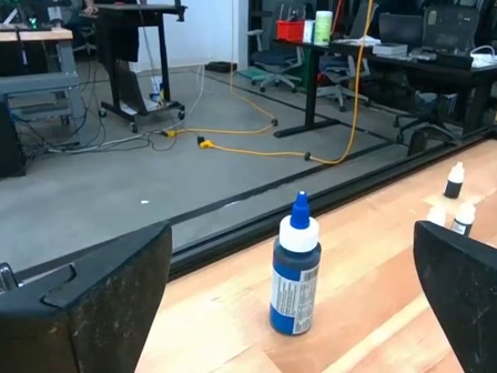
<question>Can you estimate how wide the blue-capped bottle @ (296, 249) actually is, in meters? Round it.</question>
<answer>0.03 meters</answer>
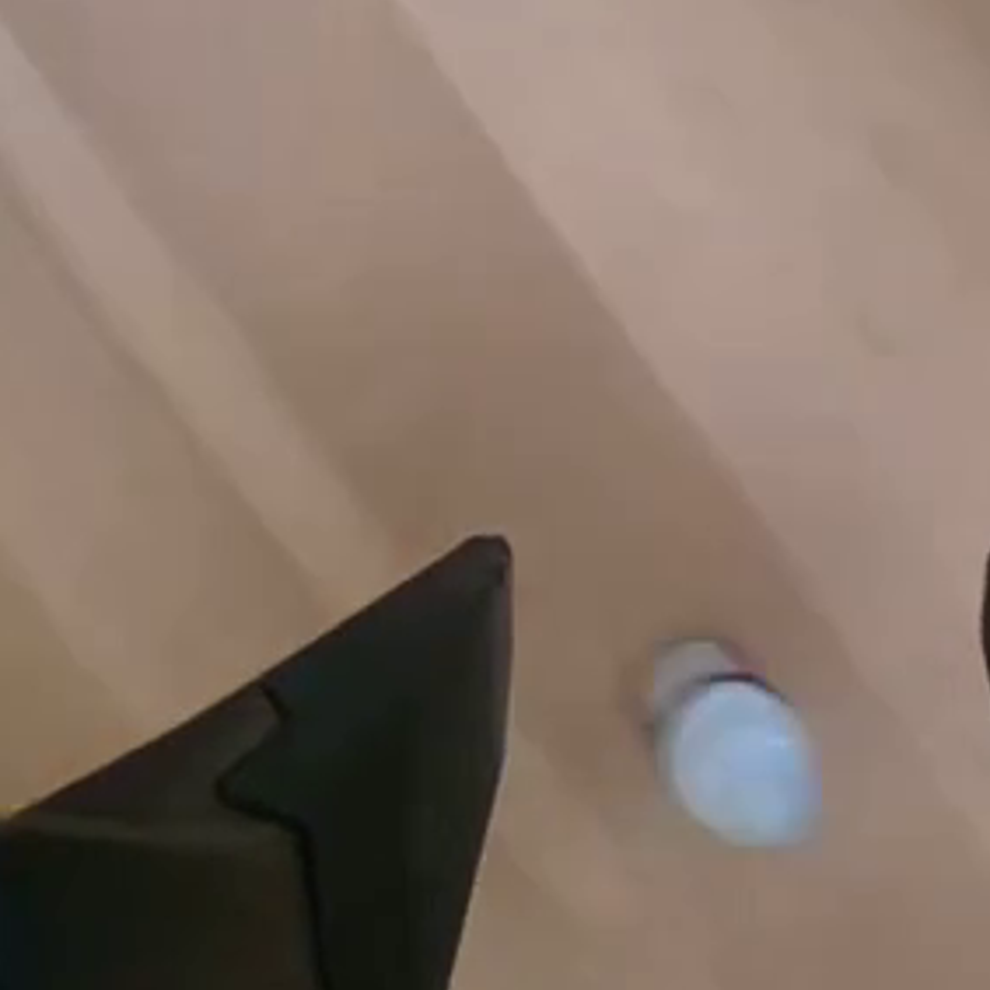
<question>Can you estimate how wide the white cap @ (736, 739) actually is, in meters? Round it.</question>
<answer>0.02 meters</answer>
